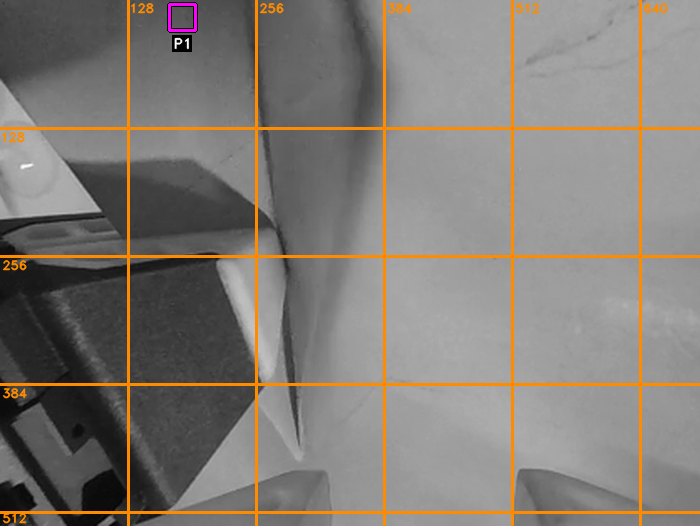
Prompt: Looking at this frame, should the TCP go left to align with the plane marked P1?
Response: yes

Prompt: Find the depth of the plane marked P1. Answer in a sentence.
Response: The depth at the plane marked P1 is 13.3 cm.

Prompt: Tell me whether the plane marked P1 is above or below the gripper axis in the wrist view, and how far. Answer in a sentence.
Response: In the wrist view, the vertical jog that puts the tool tip in line with the plane marked P1 is 5.8 cm up.

